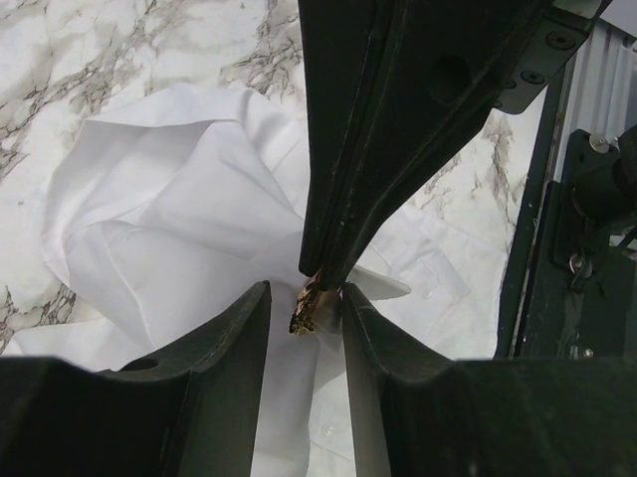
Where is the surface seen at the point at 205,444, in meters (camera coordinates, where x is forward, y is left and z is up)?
(0.069, 0.021, -0.036)

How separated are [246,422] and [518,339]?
38.8cm

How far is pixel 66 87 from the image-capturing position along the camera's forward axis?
0.368m

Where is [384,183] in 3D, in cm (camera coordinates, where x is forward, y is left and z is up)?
(9.7, -1.6, 1.5)

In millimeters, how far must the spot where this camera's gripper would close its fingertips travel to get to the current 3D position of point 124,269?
105

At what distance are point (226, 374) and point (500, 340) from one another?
392 mm

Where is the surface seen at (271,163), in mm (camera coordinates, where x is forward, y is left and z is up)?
(369, 47, 76)

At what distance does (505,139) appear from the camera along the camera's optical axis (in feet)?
1.573

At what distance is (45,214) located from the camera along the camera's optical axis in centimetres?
33.0

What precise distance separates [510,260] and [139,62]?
448 mm

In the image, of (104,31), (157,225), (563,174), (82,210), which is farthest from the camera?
(563,174)

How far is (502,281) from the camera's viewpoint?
421mm

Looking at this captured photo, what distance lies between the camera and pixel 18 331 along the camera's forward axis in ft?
0.994

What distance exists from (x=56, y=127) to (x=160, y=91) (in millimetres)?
108

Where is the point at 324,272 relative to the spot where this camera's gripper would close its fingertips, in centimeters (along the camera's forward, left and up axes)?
(-2.1, -0.8, 0.9)

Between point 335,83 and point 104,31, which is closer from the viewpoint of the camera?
point 335,83

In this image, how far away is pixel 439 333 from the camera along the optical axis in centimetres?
38.3

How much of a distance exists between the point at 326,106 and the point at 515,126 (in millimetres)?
481

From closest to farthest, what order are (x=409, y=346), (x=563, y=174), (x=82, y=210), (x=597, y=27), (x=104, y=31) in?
1. (x=409, y=346)
2. (x=82, y=210)
3. (x=104, y=31)
4. (x=563, y=174)
5. (x=597, y=27)

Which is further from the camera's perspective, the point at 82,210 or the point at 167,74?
the point at 167,74

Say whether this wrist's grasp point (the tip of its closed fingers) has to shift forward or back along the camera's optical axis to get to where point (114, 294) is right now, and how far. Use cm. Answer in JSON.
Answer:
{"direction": "forward", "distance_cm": 5.5}

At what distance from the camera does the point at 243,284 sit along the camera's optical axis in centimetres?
17.7

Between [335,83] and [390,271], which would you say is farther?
[390,271]

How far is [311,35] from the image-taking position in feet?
0.269

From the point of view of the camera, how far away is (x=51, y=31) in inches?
14.99

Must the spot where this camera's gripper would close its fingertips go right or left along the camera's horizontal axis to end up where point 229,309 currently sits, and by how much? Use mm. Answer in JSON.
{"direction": "left", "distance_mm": 20}

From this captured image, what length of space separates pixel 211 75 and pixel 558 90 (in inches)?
18.15
